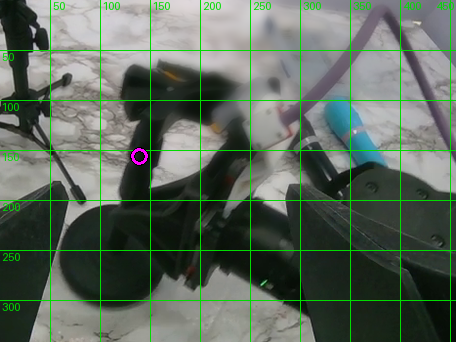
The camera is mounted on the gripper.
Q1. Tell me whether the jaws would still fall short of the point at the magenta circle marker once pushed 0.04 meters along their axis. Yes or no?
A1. yes

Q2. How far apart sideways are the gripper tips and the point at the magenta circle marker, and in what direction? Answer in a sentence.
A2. The lateral shift required before the jaws line up with the point at the magenta circle marker is 0.032 meters left.

